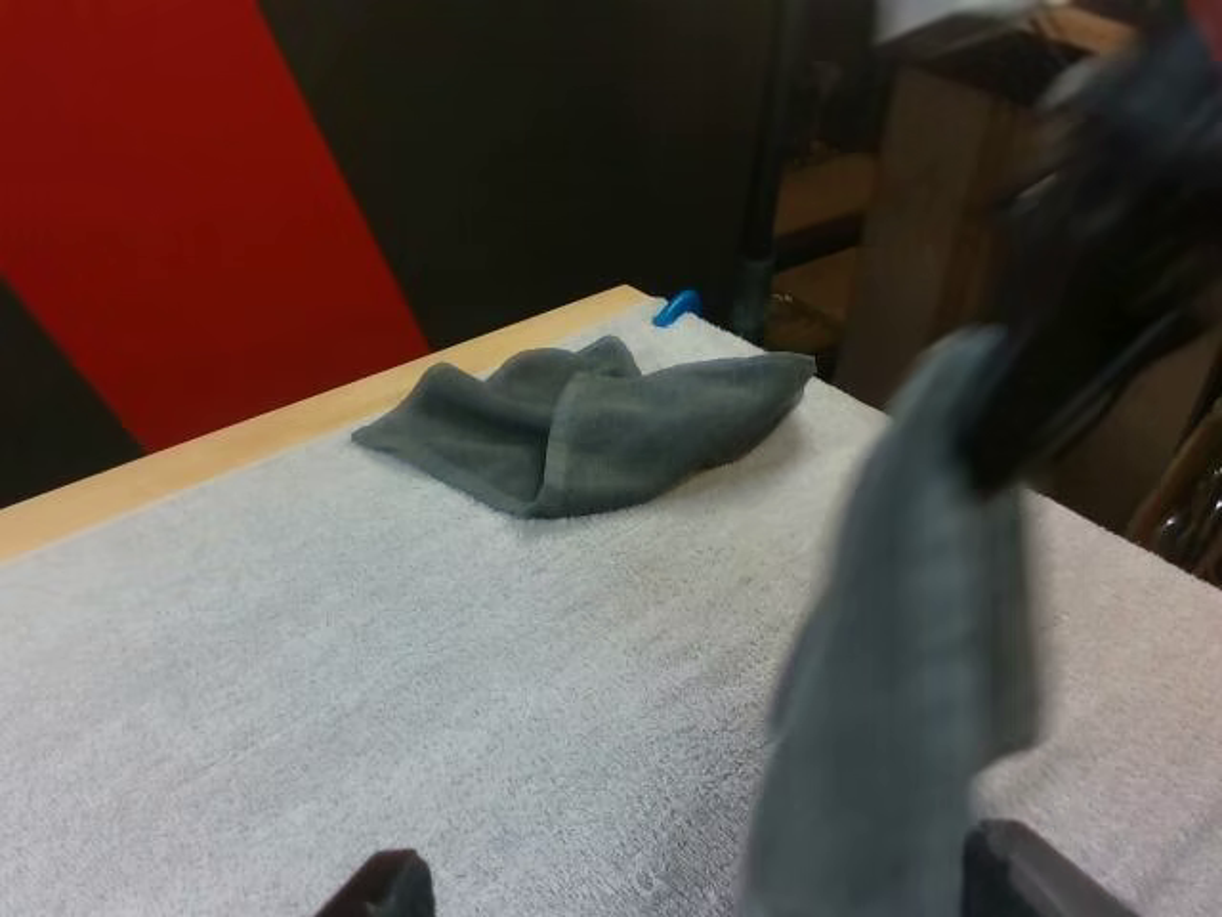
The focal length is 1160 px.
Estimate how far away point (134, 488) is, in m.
0.66
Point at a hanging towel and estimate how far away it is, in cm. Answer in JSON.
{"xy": [907, 650], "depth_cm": 29.9}
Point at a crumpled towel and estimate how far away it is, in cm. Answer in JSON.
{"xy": [575, 423], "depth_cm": 67.9}
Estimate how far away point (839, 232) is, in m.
1.71
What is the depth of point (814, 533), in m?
0.66
